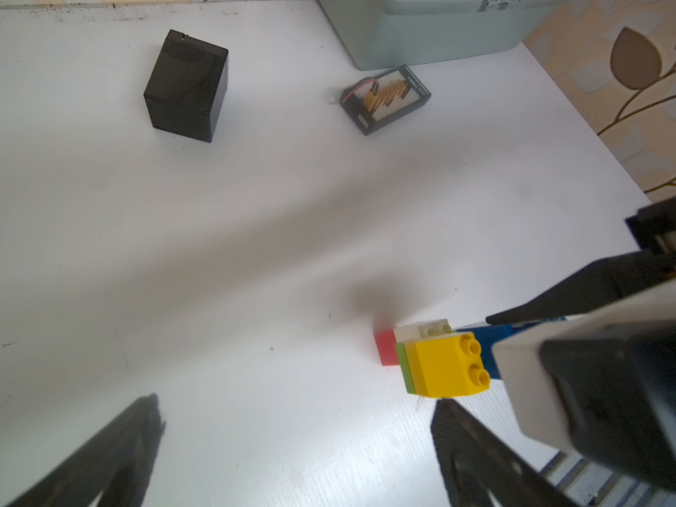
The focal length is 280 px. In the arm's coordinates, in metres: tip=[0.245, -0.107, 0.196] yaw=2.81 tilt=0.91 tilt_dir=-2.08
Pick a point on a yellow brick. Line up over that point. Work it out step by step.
Yellow brick: pixel (445, 365)
Going straight down, the gripper lands at: (252, 395)
Gap right in the picture: about 0.106 m
Gap up in the picture: about 0.018 m
Picture right, in the arm's axes = (cos(yaw), sin(yaw)) = (cos(2.81), sin(2.81)) = (-0.946, 0.326)
Picture up, in the arm's axes = (-sin(yaw), cos(yaw)) = (-0.326, -0.946)
Move = gap right * picture right + gap up * picture up = 0.106 * (-0.946, 0.326) + 0.018 * (-0.326, -0.946) = (-0.106, 0.018) m
New position = tip + move = (0.245, -0.107) + (-0.106, 0.018) = (0.139, -0.089) m
Length of the move = sqrt((-0.106)^2 + 0.018^2) = 0.108 m
Lined up to begin with (within 0.02 m)? 0.108 >= 0.02, so no
